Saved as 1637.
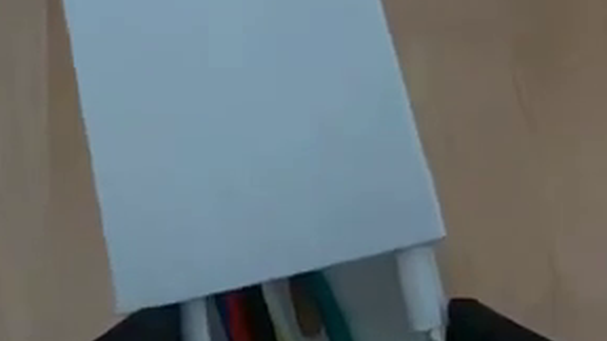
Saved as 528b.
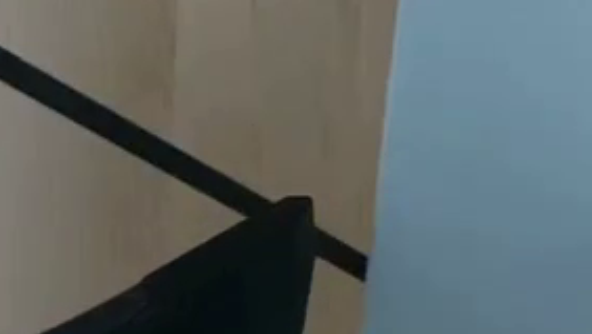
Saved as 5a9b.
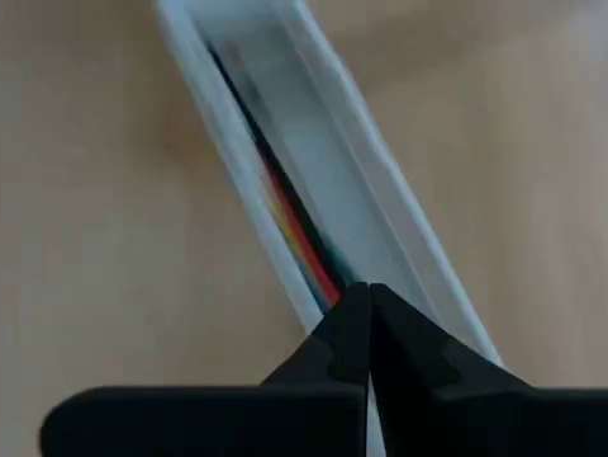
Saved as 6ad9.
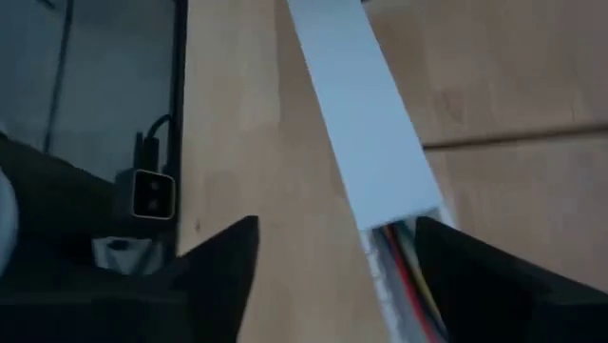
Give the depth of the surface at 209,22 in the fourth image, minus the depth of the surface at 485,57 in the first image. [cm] 18.5 cm
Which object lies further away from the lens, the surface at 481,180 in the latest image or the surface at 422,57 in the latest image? the surface at 422,57 in the latest image
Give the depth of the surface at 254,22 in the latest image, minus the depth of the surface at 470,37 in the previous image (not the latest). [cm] 10.6 cm
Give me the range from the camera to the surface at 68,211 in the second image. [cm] about 16.4 cm
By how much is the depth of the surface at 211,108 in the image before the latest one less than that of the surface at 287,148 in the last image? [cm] 7.9 cm
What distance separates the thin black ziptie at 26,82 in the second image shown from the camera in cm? about 16.7 cm
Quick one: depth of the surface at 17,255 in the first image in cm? about 16.4 cm
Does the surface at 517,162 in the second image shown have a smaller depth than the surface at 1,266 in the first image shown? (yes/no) yes
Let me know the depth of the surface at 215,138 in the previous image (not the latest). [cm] about 19.3 cm
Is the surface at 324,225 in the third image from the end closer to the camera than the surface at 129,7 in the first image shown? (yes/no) no
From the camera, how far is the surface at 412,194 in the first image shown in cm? about 10.1 cm
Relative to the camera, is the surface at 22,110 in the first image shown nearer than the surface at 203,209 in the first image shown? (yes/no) no
